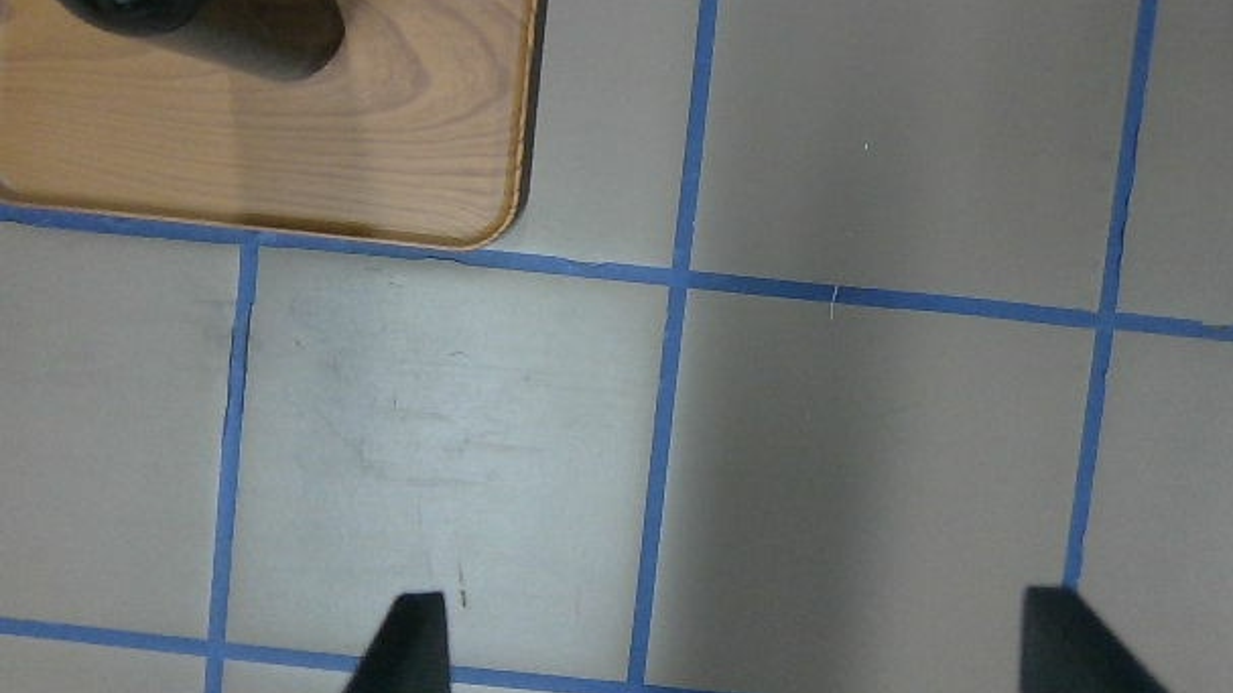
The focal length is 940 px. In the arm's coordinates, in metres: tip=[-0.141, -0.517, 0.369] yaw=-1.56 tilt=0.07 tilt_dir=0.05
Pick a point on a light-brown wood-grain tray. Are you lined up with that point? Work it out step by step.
Light-brown wood-grain tray: pixel (395, 147)
Spot straight below the gripper: (680, 351)
Error right in the image: about -0.158 m
Error up in the image: about 0.117 m
Image right, in the arm's axes = (cos(yaw), sin(yaw)) = (cos(-1.56), sin(-1.56)) = (0.011, -1.000)
Image up, in the arm's axes = (-sin(yaw), cos(yaw)) = (1.000, 0.011)
Move = error right * image right + error up * image up = -0.158 * (0.011, -1.000) + 0.117 * (1.000, 0.011) = (0.115, 0.159) m
Goal = tip + move = (-0.141, -0.517) + (0.115, 0.159) = (-0.026, -0.358) m
Distance to move = sqrt(0.115^2 + 0.159^2) = 0.196 m
Lined up (within 0.02 m)? 0.196 >= 0.02, so no
